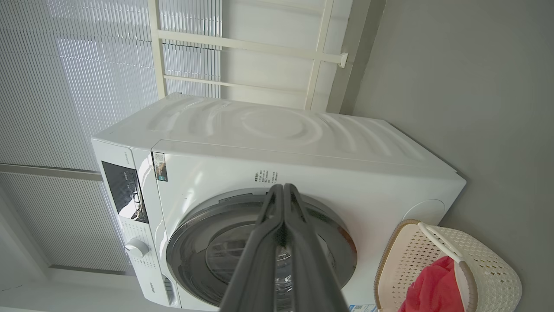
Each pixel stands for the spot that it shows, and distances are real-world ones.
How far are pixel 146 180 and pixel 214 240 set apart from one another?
0.675 ft

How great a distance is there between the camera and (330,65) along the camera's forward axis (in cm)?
129.5

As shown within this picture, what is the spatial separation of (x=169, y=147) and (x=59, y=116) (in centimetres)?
176.3

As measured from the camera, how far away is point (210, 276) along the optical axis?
0.590 metres

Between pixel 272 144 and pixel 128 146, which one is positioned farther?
pixel 272 144

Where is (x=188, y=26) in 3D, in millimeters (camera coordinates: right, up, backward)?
(-503, 836, -1188)

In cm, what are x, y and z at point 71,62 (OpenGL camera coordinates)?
(-133.7, 72.7, -132.1)

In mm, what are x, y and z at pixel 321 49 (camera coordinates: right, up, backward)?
(248, 686, -1168)

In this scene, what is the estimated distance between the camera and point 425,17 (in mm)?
687

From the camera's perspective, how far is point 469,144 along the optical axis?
19.77 inches

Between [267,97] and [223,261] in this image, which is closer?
[223,261]

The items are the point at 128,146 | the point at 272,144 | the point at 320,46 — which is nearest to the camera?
the point at 128,146

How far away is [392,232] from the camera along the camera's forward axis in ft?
1.751

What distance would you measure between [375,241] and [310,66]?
1116mm

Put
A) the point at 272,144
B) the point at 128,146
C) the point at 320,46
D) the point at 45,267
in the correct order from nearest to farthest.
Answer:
the point at 128,146 → the point at 272,144 → the point at 320,46 → the point at 45,267

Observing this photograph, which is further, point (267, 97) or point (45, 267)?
point (45, 267)

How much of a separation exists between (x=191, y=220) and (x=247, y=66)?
1.138 metres

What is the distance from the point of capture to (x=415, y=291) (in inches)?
17.70

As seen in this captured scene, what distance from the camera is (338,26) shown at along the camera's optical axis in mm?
1221

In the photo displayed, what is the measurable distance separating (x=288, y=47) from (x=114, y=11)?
1048mm

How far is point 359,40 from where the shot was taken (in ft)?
3.370

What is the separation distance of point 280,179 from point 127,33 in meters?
1.493

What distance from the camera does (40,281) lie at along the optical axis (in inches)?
79.90
